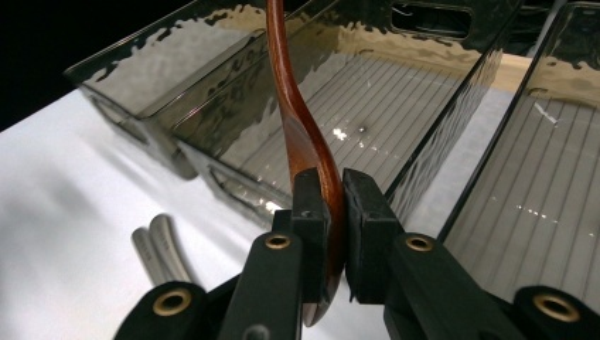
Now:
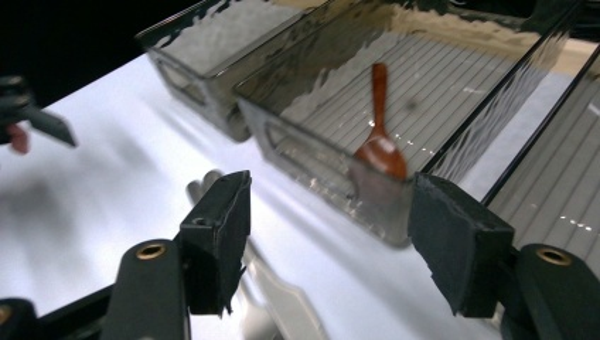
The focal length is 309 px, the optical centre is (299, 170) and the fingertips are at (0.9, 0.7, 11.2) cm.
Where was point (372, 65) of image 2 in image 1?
[323, 88]
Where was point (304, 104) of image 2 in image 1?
[255, 134]
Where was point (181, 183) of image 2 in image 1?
[127, 230]
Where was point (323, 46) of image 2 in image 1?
[268, 74]
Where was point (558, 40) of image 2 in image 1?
[494, 61]
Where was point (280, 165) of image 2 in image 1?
[231, 204]
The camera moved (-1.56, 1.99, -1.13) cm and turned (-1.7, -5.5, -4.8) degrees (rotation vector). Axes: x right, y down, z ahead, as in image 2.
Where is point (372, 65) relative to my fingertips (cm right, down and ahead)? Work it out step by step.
In image 1: (323, 88)
Lens distortion: small
Corrected for the turn = (323, 88) rotated by (1.7, 5.5, 4.8) degrees = (361, 81)
Disparity in y = 81 - 65 = 16 px
Pixels from centre = 81 - 170 = -89 px
Depth = (focal length * move down - pixels from centre * move ahead) / disparity = (309 * 1.99 - (-89) * (-1.13)) / 16 = (614.91 - 100.57) / 16 = 514.34 / 16 = 32.1 cm
Right of the camera = (x - centre x) * depth / focal length = (372 - 299) * 32.1 / 309 = 7.6 cm
Down from the camera = (y - centre y) * depth / focal length = (65 - 170) * 32.1 / 309 = -10.9 cm
From the fingertips = (right, down, depth) - fingertips = (7.6, -10.9, 32.1) - (0.9, 0.7, 11.2) = (6.7, -11.6, 20.9) cm
Between the fingers? no
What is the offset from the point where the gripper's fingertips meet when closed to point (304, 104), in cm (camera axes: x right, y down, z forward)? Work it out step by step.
In image 1: (255, 134)
Lens distortion: small
Corrected for the turn = (255, 134) rotated by (1.7, 5.5, 4.8) degrees = (288, 123)
Disparity in y = 123 - 104 = 19 px
Pixels from centre = 123 - 170 = -47 px
Depth = (focal length * move down - pixels from centre * move ahead) / disparity = (309 * 1.99 - (-47) * (-1.13)) / 19 = (614.91 - 53.11) / 19 = 561.8 / 19 = 29.6 cm
Right of the camera = (x - centre x) * depth / focal length = (304 - 299) * 29.6 / 309 = 0.5 cm
Down from the camera = (y - centre y) * depth / focal length = (104 - 170) * 29.6 / 309 = -6.3 cm
From the fingertips = (right, down, depth) - fingertips = (0.5, -6.3, 29.6) - (0.9, 0.7, 11.2) = (-0.4, -7.0, 18.4) cm
Between the fingers? no
